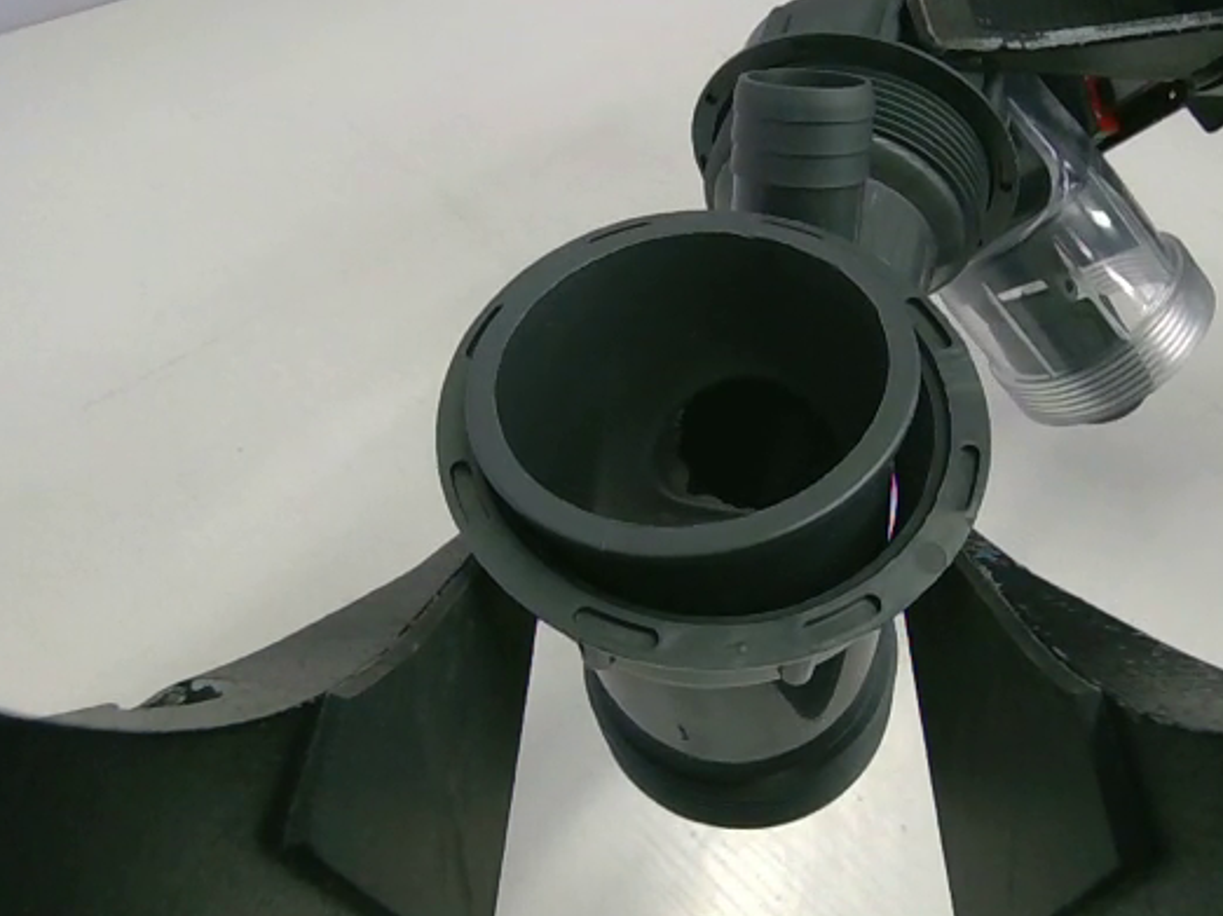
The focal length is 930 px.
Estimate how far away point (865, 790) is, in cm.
33.2
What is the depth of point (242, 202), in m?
0.45
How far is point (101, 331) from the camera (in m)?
0.39
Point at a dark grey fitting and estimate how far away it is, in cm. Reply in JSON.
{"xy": [718, 450], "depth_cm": 15.4}
